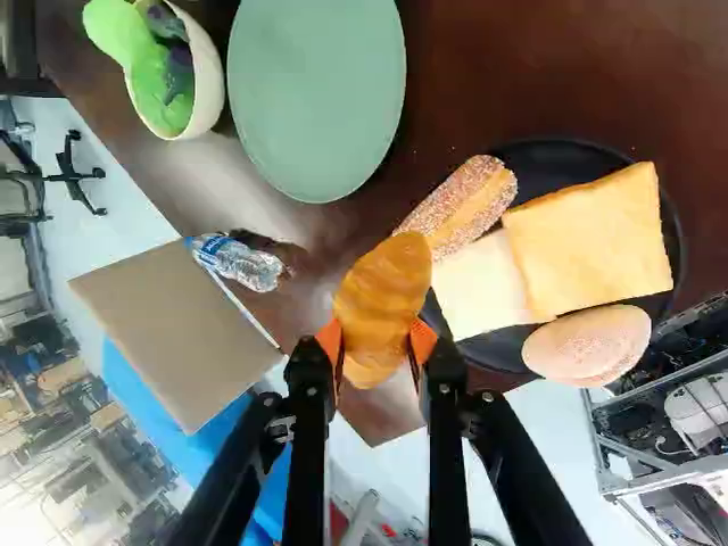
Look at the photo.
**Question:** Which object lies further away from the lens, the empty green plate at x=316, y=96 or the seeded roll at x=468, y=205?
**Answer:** The empty green plate.

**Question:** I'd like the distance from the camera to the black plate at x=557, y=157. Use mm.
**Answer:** 246 mm.

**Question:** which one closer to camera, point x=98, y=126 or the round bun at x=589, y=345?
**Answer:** The round bun at x=589, y=345.

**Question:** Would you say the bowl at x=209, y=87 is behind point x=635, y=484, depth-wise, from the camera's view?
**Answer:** No.

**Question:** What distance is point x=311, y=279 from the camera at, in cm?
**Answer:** 44.1 cm.

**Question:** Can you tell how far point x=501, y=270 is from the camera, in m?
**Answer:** 0.286 m.

